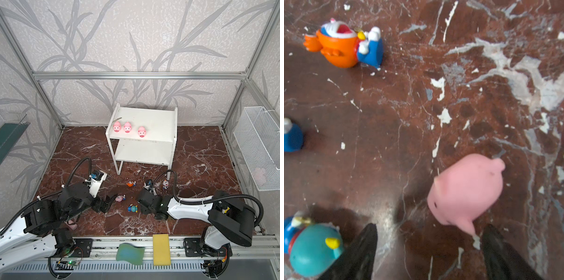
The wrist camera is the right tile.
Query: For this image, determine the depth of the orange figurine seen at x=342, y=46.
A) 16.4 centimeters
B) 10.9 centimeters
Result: B) 10.9 centimeters
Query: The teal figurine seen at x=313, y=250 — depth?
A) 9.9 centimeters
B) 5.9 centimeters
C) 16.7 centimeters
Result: A) 9.9 centimeters
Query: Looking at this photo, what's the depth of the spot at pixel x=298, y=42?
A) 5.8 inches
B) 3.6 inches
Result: A) 5.8 inches
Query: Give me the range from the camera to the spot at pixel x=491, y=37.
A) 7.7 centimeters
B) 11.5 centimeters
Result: B) 11.5 centimeters
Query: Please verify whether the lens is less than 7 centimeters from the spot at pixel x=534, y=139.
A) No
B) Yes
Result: A) No
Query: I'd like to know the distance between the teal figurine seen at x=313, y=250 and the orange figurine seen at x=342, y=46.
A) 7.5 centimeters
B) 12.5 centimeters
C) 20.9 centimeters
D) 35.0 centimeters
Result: B) 12.5 centimeters
